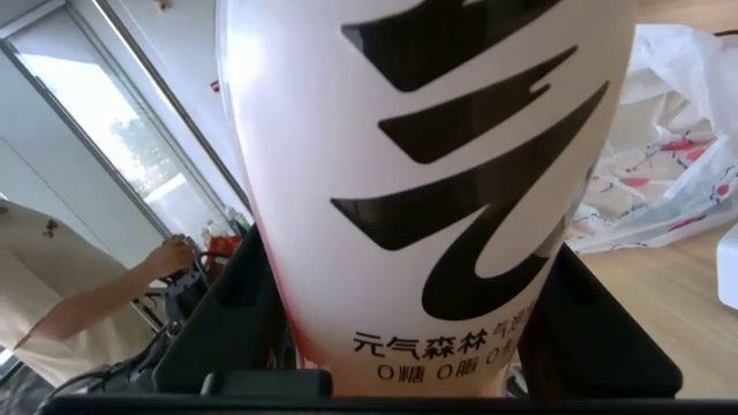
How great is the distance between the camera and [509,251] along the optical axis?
0.063 m

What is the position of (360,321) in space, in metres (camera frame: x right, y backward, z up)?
(-0.002, -0.070, -0.021)

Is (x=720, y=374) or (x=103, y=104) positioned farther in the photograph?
(x=103, y=104)

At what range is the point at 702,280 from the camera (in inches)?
11.65

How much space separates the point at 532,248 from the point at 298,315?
0.155ft

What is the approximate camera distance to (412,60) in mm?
45

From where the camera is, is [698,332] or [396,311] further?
[698,332]

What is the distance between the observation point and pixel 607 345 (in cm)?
7.1

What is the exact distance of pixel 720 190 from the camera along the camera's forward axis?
329mm

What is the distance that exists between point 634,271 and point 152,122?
12.252 feet

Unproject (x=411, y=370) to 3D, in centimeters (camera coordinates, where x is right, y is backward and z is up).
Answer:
(0.8, -7.7, -3.3)

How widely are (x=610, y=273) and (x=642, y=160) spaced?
191 mm

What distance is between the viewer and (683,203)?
0.347 meters

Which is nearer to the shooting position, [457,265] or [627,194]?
[457,265]

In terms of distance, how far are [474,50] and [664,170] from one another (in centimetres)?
49.0

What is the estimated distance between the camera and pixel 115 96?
124.14 inches

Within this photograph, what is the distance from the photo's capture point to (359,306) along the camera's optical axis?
68 mm
